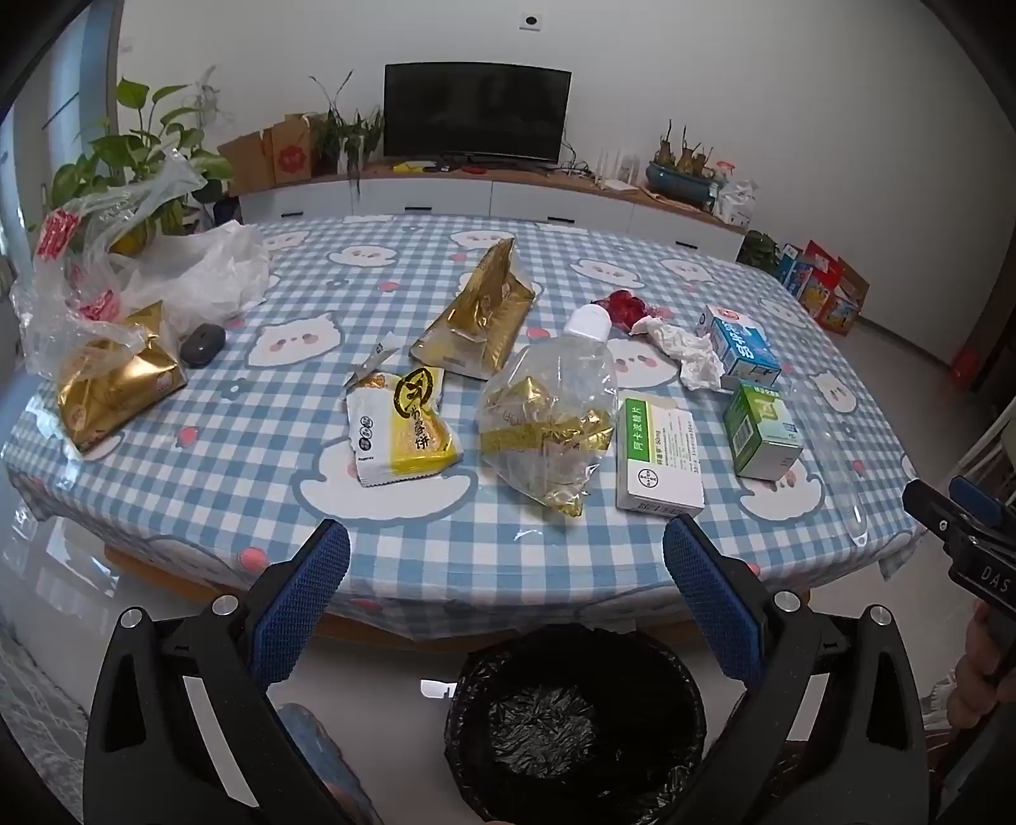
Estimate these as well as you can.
What's the minimum gripper opening that fits around the yellow snack packet? Reply in plain English.
Best guess: 68 millimeters.
Nearer to camera: the dark mouse, or the TV? Reply in plain English.
The dark mouse.
Which has the larger distance to the camera, the blue checked tablecloth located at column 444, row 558 or the yellow snack packet? Reply in plain English.
That would be the yellow snack packet.
The white medicine box vs the black-lined bin, which is nearer the lens? Reply in plain English.
The white medicine box is nearer.
